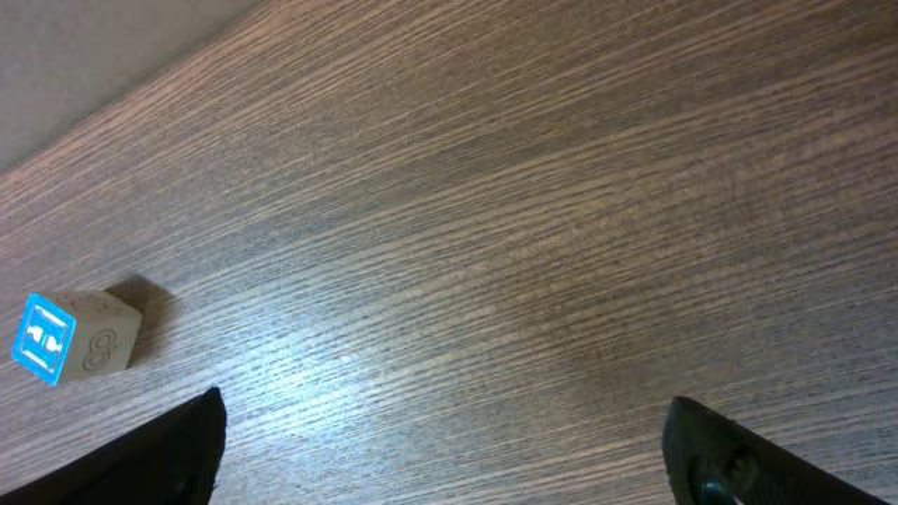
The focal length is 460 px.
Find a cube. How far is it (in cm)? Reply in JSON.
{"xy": [79, 327], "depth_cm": 17.7}
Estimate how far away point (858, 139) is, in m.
0.136
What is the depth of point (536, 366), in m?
0.157
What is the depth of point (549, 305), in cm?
15.7
